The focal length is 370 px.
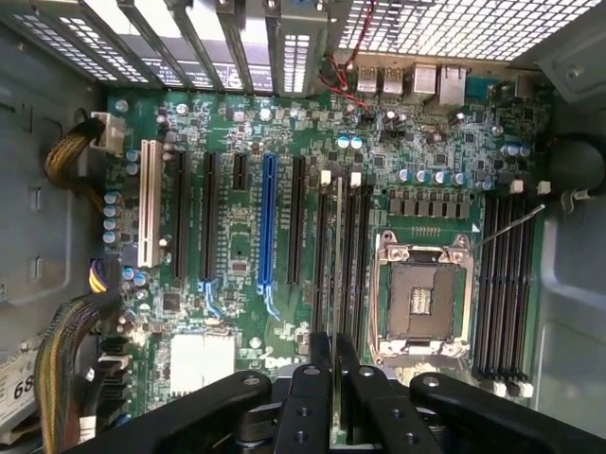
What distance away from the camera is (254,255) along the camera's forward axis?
0.889 feet

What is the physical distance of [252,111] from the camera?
26.5 centimetres

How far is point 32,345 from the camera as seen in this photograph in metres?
0.207

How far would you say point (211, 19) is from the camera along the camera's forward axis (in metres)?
0.165

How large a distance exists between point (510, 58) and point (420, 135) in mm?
71

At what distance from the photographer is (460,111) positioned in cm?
27.1

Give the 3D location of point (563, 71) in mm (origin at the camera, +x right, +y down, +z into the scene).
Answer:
(150, -92, 211)

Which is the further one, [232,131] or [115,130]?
[232,131]

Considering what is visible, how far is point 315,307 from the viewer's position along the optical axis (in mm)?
271

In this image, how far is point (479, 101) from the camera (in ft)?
0.890

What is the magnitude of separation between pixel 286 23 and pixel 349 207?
13.6cm

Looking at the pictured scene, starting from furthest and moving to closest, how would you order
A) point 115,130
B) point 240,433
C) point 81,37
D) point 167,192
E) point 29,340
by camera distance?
point 167,192 > point 115,130 > point 29,340 > point 81,37 > point 240,433

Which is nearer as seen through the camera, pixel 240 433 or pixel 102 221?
pixel 240 433

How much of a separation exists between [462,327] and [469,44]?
0.194 metres

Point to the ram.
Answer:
[335,274]

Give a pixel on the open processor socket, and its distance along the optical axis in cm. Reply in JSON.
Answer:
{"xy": [420, 301], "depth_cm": 27.6}

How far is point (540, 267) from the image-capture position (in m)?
0.280

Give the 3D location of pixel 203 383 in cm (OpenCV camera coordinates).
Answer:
(-7.1, 10.9, 26.5)

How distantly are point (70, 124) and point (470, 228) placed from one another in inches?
11.10
